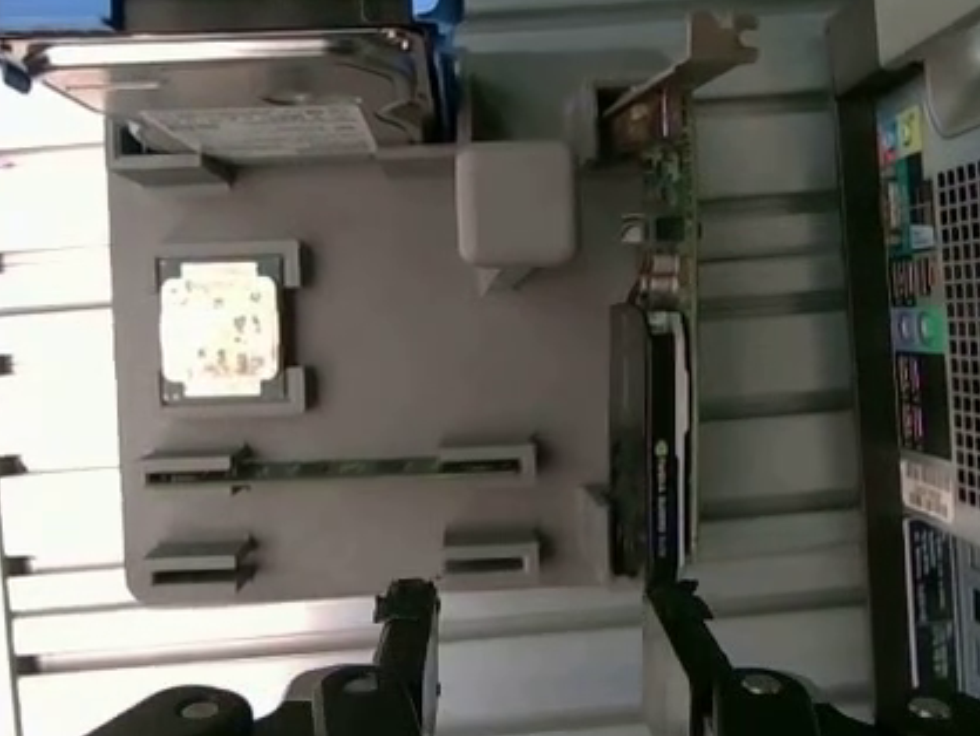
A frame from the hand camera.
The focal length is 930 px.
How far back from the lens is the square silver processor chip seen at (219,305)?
around 34.3 centimeters

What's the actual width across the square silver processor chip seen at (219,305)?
around 4.5 centimeters

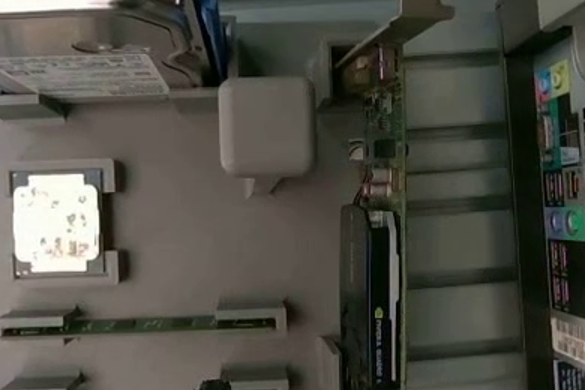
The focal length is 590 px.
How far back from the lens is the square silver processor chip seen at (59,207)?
around 30.1 centimeters

